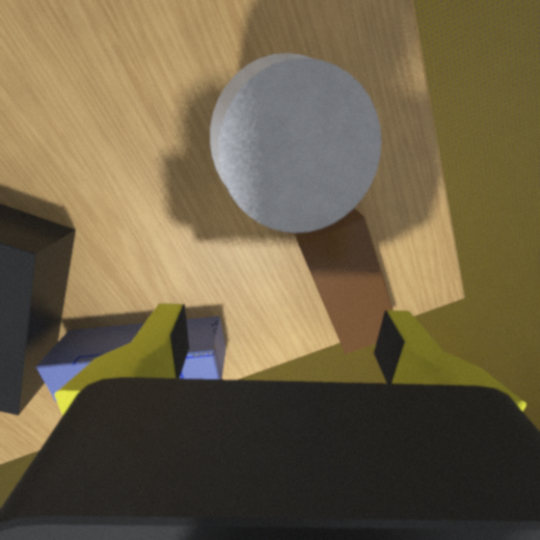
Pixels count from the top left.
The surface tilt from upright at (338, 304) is 90 degrees.
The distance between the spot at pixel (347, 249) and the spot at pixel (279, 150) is 11.2 centimeters.
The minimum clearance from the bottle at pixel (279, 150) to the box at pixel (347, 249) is 3.1 centimeters.
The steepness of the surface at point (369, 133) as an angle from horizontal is 0 degrees.
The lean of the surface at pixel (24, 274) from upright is 90 degrees.
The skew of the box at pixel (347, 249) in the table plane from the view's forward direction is 19 degrees.
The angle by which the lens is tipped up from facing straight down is 26 degrees.
